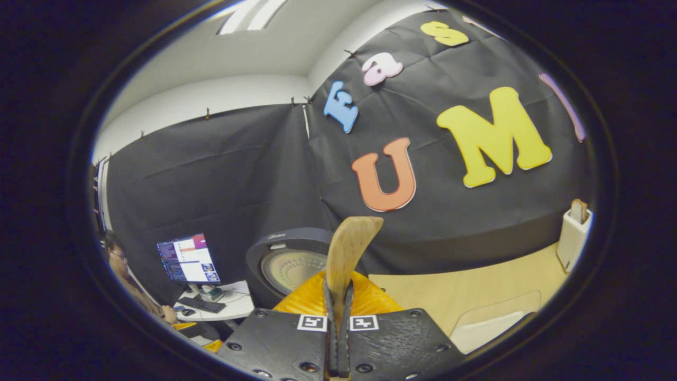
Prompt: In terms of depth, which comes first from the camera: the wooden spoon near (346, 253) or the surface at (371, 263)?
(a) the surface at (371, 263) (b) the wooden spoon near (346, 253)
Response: b

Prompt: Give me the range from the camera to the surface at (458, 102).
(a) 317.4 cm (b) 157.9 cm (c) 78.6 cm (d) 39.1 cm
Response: d

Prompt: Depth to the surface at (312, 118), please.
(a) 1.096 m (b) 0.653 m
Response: a

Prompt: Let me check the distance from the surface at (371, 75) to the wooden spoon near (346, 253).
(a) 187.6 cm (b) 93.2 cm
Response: b

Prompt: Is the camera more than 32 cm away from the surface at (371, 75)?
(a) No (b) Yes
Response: b

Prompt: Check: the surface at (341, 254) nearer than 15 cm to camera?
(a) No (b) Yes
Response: b

